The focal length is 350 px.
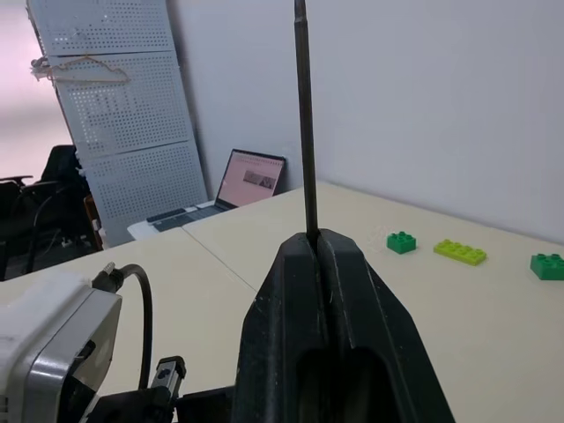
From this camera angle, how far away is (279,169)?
1.03 meters

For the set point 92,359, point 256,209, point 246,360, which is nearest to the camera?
point 246,360

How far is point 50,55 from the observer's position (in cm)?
119.9

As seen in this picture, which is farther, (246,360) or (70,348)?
(70,348)

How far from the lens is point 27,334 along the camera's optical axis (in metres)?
0.10

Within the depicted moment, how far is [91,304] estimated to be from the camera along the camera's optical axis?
121 millimetres

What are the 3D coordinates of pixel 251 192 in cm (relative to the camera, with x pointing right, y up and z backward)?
(-9.1, 6.3, -111.8)

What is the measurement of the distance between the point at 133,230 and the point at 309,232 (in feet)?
3.80

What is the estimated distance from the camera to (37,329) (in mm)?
100

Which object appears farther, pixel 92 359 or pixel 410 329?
pixel 92 359

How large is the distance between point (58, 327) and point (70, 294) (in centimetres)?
1.4

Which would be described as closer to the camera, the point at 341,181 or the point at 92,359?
the point at 92,359

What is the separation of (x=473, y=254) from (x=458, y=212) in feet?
0.52

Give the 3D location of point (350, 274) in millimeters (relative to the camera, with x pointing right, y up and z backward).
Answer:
(14, -13, -71)

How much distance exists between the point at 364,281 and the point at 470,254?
49.5cm

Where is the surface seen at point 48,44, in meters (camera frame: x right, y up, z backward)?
(-0.807, 0.586, -1.191)

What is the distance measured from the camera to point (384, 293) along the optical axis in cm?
6.9

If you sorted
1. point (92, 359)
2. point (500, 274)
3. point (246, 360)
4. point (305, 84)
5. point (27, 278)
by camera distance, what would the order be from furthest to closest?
point (27, 278) > point (500, 274) > point (92, 359) > point (305, 84) > point (246, 360)

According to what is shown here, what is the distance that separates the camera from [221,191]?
1258mm

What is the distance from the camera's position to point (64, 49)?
3.983ft

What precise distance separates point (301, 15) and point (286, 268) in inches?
2.22

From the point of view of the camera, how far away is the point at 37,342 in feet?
0.32

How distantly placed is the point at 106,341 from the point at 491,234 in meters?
0.58
